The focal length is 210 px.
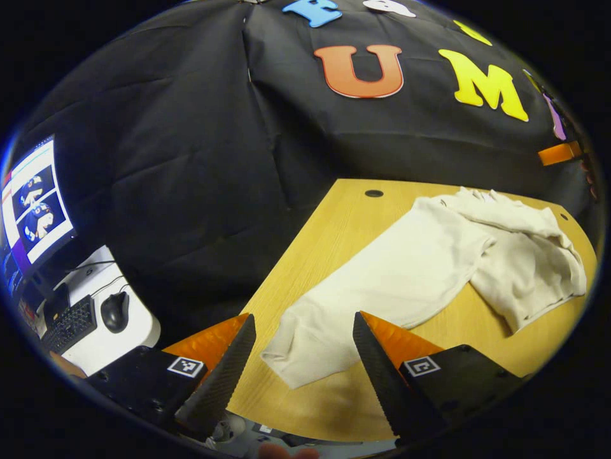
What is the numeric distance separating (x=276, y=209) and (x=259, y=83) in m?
0.54

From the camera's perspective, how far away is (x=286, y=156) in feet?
2.23

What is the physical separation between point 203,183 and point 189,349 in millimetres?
580

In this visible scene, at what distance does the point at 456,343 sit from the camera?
0.15 meters

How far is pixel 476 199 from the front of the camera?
41.3cm

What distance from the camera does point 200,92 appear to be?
41.8 cm

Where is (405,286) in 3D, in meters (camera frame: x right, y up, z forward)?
(0.135, -0.087, 0.243)

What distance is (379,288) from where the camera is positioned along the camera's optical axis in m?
0.25

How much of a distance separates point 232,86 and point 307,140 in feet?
1.14

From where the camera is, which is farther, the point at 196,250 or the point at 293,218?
the point at 293,218

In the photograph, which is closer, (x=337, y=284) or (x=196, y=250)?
(x=337, y=284)

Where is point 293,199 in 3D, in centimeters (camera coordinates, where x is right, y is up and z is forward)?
(-4.8, 12.9, 77.3)

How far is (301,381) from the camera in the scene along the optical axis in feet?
0.48

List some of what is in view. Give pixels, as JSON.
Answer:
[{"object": "monitor", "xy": [33, 204]}, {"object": "white desk", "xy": [111, 331]}]

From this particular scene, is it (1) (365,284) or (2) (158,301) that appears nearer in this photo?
(1) (365,284)

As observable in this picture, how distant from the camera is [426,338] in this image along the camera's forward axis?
16.9cm

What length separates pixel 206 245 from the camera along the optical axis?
0.61 m

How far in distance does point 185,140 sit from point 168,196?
0.19 m
